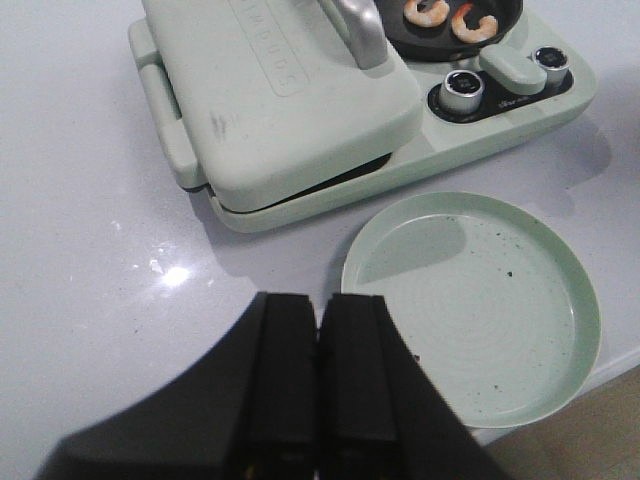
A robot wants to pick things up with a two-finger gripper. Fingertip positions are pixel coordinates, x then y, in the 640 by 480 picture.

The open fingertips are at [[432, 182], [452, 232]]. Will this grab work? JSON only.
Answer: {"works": true}

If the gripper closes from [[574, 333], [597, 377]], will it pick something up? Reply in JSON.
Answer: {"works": false, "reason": "slips"}

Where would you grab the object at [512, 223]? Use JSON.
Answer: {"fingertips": [[563, 342], [608, 368]]}

